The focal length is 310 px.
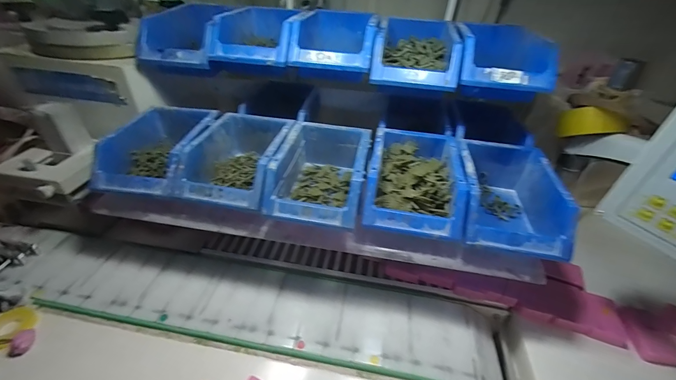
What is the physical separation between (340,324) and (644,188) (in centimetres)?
38.4

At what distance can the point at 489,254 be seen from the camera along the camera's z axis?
0.40 metres

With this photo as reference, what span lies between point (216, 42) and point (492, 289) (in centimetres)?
55.2

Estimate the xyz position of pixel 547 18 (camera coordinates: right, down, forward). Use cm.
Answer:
(46.7, -38.3, 68.4)

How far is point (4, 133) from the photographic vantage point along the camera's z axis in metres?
0.81

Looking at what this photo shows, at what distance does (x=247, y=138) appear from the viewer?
1.835 feet

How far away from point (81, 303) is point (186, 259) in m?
0.14

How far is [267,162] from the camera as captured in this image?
1.327ft

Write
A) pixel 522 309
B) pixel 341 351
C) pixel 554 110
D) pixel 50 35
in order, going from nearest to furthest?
pixel 341 351, pixel 522 309, pixel 50 35, pixel 554 110

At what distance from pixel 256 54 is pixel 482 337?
1.715 feet

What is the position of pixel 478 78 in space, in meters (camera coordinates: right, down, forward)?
(0.195, -0.155, 0.425)

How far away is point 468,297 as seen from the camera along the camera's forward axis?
1.525 ft

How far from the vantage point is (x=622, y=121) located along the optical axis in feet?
1.59

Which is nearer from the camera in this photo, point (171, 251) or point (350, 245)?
point (350, 245)

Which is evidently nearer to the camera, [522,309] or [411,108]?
[522,309]

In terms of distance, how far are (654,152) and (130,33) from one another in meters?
0.77

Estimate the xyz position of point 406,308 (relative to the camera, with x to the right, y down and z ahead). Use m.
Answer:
(0.099, 0.170, 0.441)

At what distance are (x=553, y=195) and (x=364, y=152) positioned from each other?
0.25m

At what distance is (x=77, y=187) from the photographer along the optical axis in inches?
19.74

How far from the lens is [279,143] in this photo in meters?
0.45

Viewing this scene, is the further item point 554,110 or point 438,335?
point 554,110

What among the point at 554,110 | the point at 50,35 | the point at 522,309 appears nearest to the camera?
the point at 522,309

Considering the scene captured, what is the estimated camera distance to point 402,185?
417 millimetres
